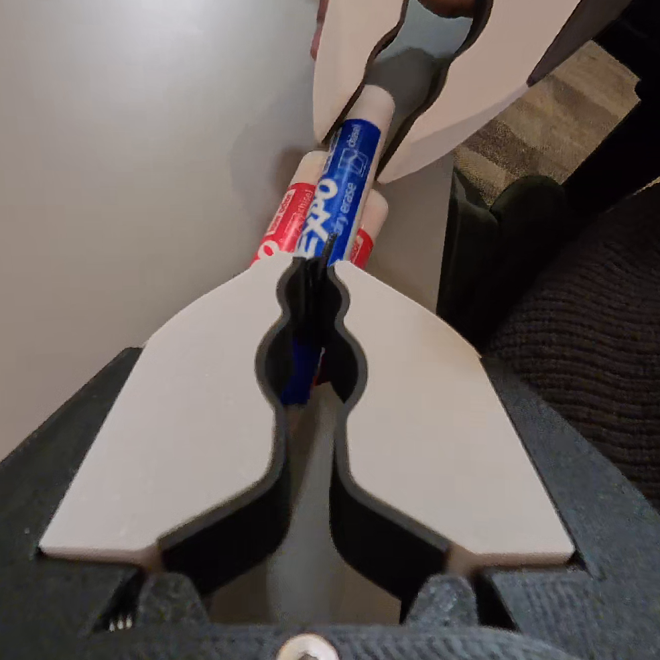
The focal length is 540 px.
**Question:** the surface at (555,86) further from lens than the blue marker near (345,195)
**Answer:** Yep

